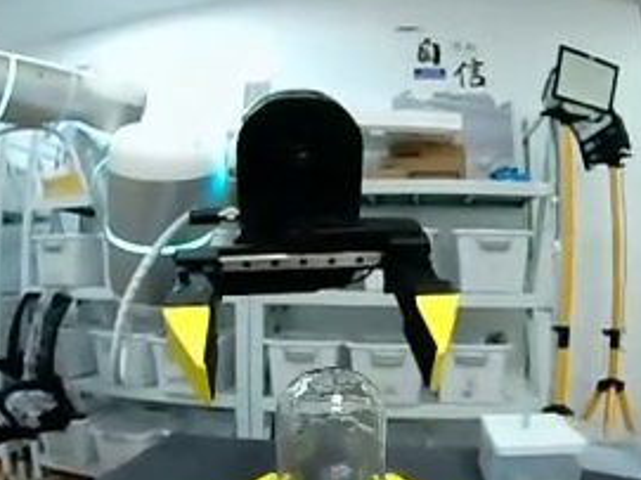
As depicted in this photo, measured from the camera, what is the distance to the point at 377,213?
2250 millimetres

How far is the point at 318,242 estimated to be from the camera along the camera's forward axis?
10.39 inches

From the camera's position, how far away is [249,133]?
0.834 ft

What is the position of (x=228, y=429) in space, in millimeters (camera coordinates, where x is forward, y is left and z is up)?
(1982, 397, -793)

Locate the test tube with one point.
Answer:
(329, 412)

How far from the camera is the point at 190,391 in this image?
1.85m

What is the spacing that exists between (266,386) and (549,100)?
1511 mm

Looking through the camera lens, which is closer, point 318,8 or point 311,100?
point 311,100

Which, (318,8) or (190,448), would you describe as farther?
(318,8)

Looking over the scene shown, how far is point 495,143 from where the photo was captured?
228.2 cm

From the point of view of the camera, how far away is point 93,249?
6.819ft

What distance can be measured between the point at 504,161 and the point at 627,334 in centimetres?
103.4

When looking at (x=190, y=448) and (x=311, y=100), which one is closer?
(x=311, y=100)

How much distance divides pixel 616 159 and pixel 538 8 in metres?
1.12

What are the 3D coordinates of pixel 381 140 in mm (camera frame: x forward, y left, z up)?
(2119, -262, 432)

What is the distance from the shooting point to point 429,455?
2.008 ft

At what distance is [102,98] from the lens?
2.192 feet

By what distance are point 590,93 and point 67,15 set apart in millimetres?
2909
